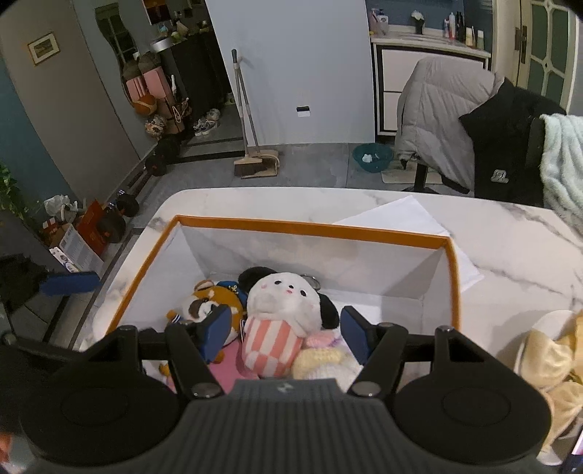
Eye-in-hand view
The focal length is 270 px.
Question: In this picture, how far from the camera is point 430,457?
[a] 2.3 in [b] 1.3 in
Answer: [b] 1.3 in

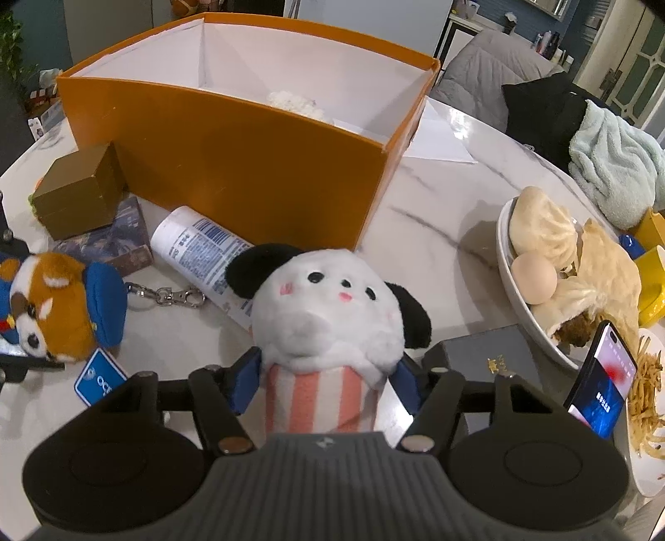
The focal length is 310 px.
Question: In this picture, how far from the camera is point 95,126?
[a] 3.3 in [b] 1.6 in [c] 0.8 in [d] 7.0 in
Answer: [d] 7.0 in

